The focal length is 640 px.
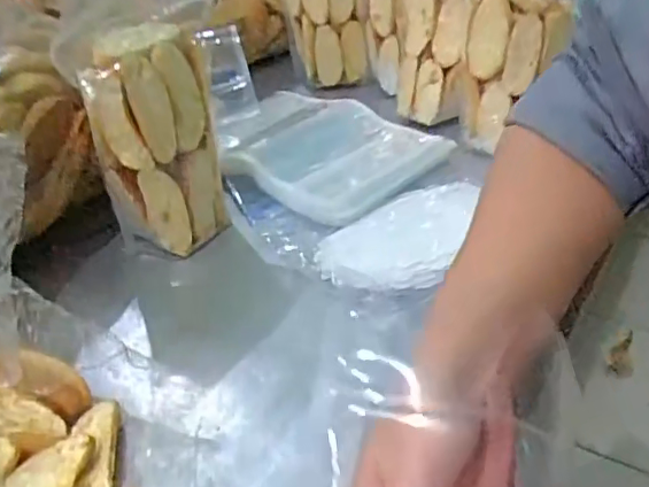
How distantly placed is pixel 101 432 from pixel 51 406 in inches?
1.57

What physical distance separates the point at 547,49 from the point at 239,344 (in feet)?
1.500

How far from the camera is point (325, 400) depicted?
1.541 feet

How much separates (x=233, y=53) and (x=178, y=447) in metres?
0.577

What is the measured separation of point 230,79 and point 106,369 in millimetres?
475

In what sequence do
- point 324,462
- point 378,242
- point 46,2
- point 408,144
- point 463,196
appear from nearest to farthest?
point 324,462 → point 378,242 → point 463,196 → point 408,144 → point 46,2

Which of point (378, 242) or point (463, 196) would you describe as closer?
point (378, 242)

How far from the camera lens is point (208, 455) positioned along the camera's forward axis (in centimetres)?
43.1

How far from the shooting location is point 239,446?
17.39 inches

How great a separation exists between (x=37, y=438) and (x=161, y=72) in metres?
0.310

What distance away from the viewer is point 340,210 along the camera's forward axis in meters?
0.662

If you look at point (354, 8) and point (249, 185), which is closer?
point (249, 185)

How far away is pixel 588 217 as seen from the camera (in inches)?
13.14

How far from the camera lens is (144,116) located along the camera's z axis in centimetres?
56.0

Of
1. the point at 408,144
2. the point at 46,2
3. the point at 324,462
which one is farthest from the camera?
the point at 46,2

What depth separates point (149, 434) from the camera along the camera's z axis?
17.47 inches

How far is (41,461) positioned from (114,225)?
27.7cm

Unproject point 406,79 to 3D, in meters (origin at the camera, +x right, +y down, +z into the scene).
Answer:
(0.103, -0.207, 0.804)

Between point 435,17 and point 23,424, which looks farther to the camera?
point 435,17

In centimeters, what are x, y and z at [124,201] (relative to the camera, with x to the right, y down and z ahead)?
(-18.8, -4.0, 61.1)

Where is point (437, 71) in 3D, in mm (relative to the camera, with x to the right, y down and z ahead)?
(143, -218, 804)

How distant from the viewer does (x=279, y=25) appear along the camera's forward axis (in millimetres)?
1029

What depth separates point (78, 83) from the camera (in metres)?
0.536
